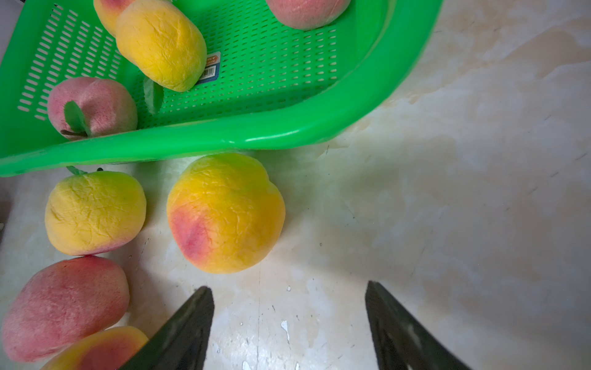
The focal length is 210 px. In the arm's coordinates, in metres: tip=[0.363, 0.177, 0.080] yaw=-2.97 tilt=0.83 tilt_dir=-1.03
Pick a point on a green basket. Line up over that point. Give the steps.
Green basket: at (298, 84)
Spot straight below the gripper: (321, 278)
Gap right in the image ≈ -0.014 m
Gap up in the image ≈ 0.158 m
Image right, in the arm's axes = (cos(yaw), sin(yaw)) = (cos(-2.97), sin(-2.97)) = (-0.985, -0.171)
Image up, in the arm's axes = (-sin(yaw), cos(yaw)) = (0.171, -0.985)
Move = gap right · image right + gap up · image up = -0.014 · (-0.985, -0.171) + 0.158 · (0.171, -0.985) = (0.041, -0.153) m
Goal = tip + move = (0.363, 0.177) + (0.041, -0.153) = (0.404, 0.024) m
Distance to move = √(0.041² + (-0.153)²) = 0.158 m
Already lined up (within 0.02 m)? 0.158 ≥ 0.02, so no
